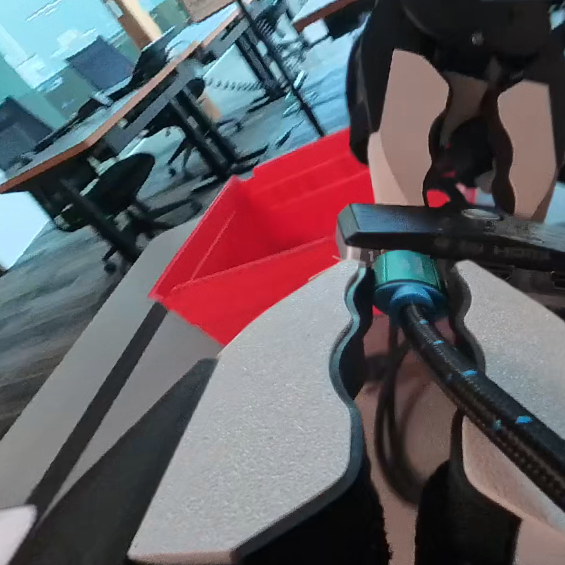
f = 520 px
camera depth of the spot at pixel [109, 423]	62.5 centimetres
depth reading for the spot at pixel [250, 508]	7.0 centimetres
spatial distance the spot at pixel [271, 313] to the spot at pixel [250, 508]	4.5 centimetres
